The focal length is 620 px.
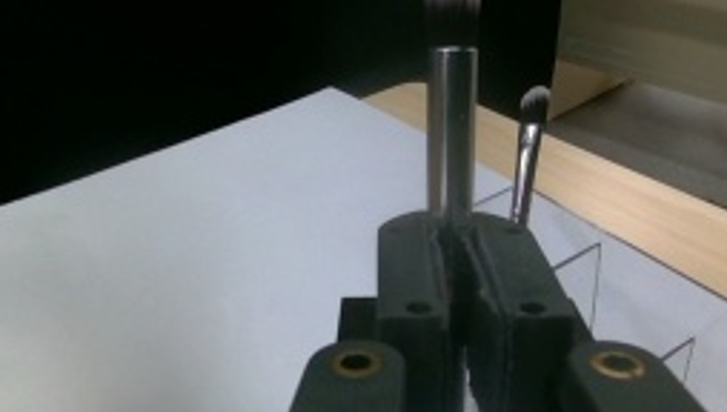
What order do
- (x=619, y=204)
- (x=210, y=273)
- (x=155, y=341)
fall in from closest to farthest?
1. (x=155, y=341)
2. (x=210, y=273)
3. (x=619, y=204)

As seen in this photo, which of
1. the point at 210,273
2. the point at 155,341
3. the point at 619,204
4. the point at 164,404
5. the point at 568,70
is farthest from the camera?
the point at 568,70

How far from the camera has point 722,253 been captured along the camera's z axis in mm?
370

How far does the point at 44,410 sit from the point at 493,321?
311mm

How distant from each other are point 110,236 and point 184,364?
0.157m

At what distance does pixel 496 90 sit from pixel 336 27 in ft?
1.385

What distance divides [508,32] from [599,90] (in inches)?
35.81

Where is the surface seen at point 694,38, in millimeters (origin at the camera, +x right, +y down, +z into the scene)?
(740, -375, 1362)

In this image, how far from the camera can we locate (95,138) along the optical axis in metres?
0.816

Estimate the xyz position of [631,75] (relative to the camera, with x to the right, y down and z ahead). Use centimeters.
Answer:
(67.2, -32.7, 153.6)

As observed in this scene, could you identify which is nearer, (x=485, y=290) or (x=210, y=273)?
(x=485, y=290)

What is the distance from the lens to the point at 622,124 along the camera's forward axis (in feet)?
6.070

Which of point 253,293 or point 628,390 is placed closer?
point 628,390

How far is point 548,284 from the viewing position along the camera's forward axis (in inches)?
3.15

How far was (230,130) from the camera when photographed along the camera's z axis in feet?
1.881

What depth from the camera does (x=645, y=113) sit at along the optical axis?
188.1 cm

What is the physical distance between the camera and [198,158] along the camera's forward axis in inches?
20.96

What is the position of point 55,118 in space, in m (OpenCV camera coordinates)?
(-0.374, -0.106, 0.779)

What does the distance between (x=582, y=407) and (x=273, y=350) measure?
28.1 centimetres

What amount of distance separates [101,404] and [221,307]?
81mm

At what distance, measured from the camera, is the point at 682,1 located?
134.9 centimetres

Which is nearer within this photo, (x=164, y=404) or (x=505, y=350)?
(x=505, y=350)

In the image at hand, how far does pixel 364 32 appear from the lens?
993mm
